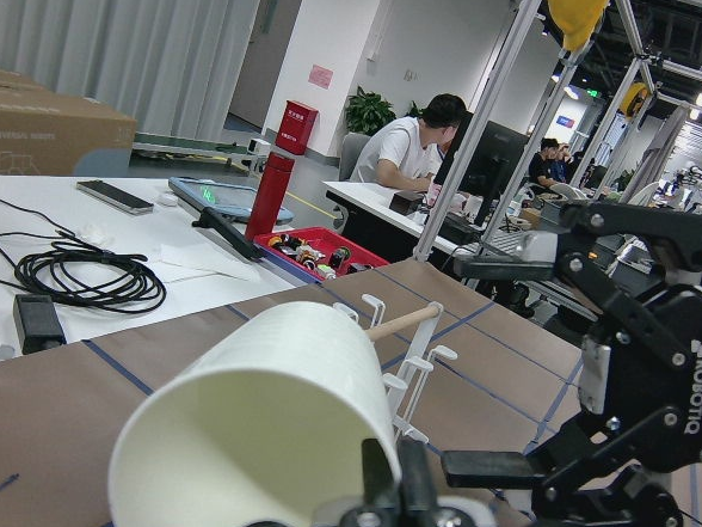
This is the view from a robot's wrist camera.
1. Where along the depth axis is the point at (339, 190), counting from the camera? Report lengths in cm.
228.6
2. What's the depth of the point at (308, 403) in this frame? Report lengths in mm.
205
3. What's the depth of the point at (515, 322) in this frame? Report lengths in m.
1.282
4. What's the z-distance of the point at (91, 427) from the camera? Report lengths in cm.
53.9
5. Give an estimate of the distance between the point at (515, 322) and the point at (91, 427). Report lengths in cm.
97.7
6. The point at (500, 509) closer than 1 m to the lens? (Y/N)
Y
